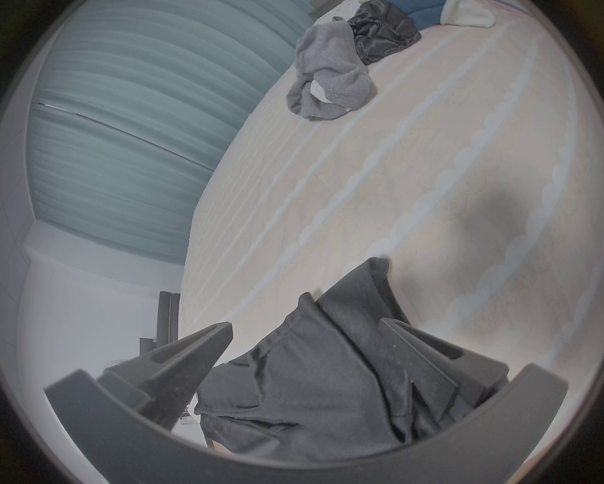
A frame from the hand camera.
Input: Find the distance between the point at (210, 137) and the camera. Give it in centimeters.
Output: 106.9 centimeters.
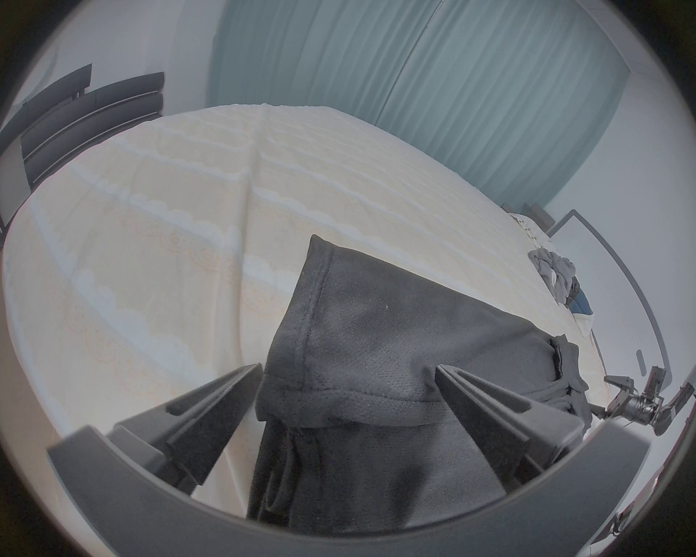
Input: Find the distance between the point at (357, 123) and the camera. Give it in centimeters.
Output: 73.6 centimeters.
